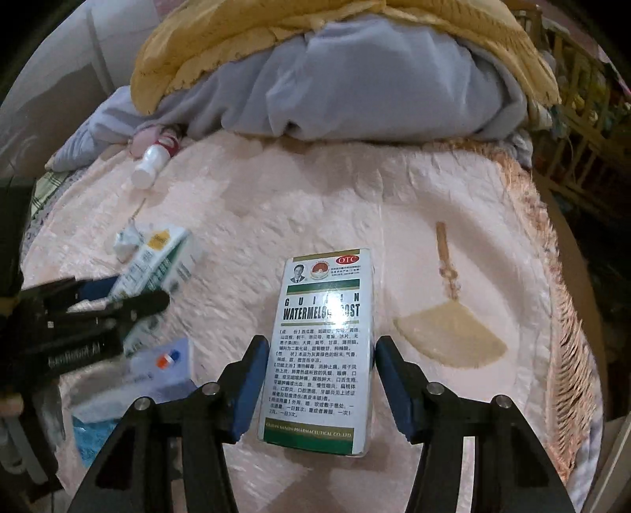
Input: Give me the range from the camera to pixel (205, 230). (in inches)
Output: 8.6 inches
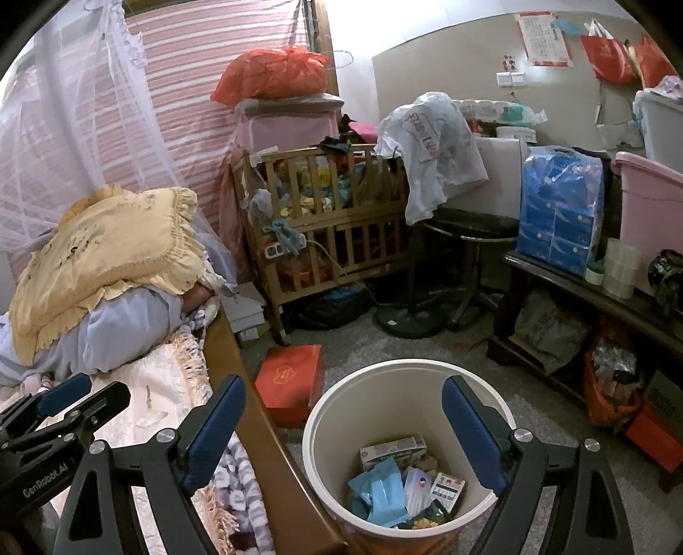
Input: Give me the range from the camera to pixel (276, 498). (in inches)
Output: 8.1 inches
